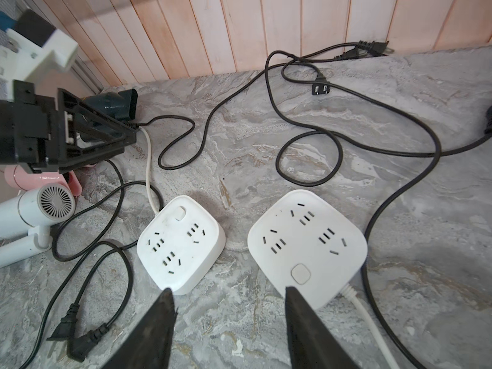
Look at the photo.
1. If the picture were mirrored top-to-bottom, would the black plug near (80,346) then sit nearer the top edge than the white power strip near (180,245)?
yes
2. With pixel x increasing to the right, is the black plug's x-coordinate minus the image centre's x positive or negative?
negative
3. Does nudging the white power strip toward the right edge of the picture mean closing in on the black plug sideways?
no
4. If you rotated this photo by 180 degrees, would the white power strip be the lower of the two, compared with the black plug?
yes
